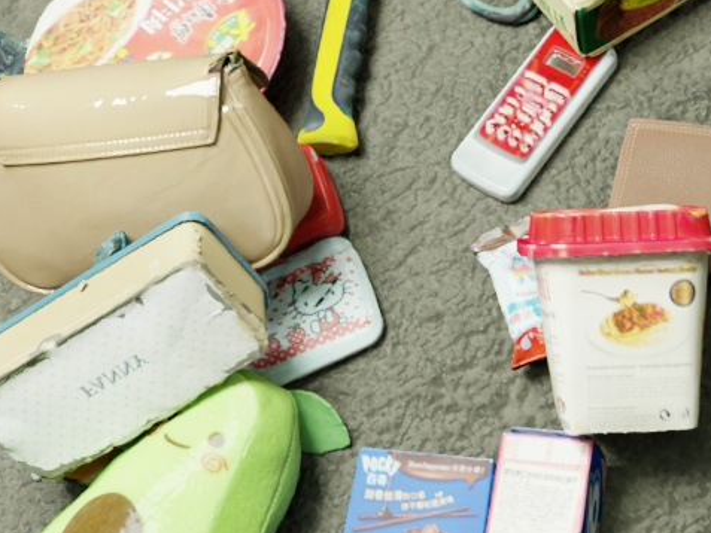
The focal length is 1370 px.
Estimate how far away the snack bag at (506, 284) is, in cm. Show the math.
Opposite edges: (496, 228), (542, 360)
Real size parallel to the image plane ≈ 8.9 cm
Size in the image = √((542 − 496)² + (360 − 228)²) = 140 px
Depth = focal length × real size / size in the image = 1370 × 8.9 / 140 = 87.1 cm
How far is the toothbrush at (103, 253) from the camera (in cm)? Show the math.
Opposite edges: (95, 249), (70, 477)
Real size parallel to the image plane ≈ 14.2 cm
Size in the image = √((95 − 70)² + (477 − 249)²) = 229 px
Depth = focal length × real size / size in the image = 1370 × 14.2 / 229 = 85.0 cm
